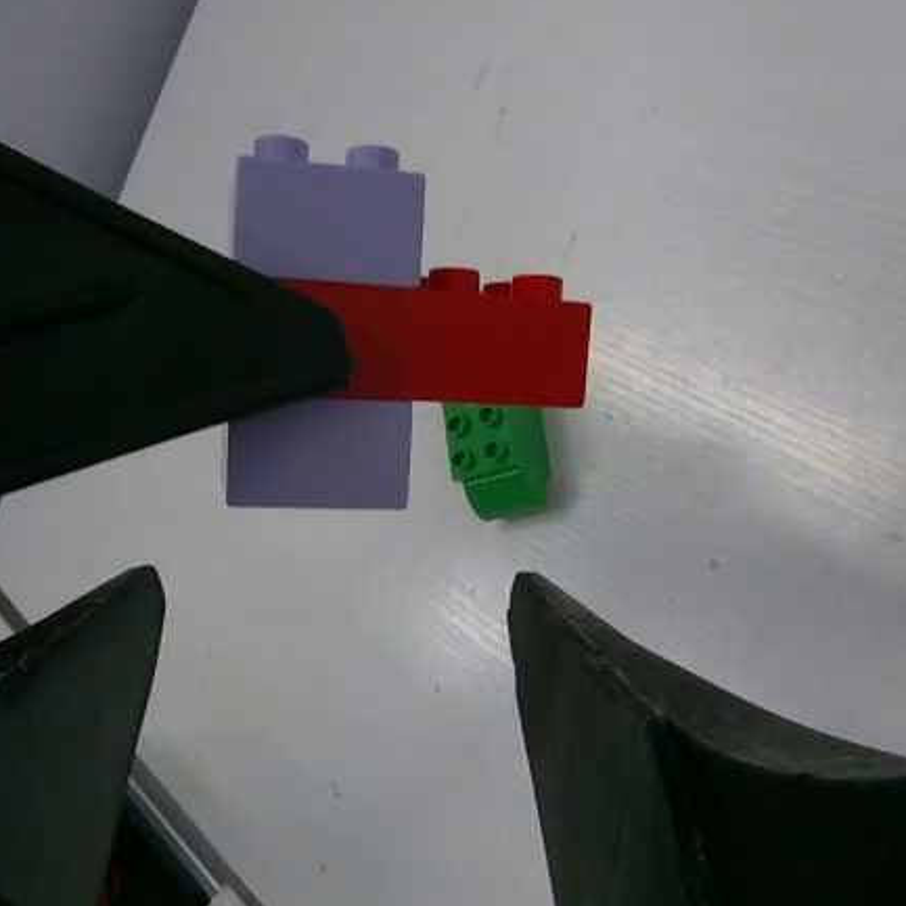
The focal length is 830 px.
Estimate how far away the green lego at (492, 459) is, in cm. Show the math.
Actual size ≈ 4.3 cm
Opposite edges: (451, 464), (547, 453)
Size in the image = √((547 - 451)² + (464 - 453)²) = 97 px
Distance from the camera = focal length · actual size / size in the image = 830 · 4.3 / 97 = 36.8 cm
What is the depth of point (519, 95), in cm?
40.5
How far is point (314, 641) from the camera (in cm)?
44.5
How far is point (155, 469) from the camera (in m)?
0.543
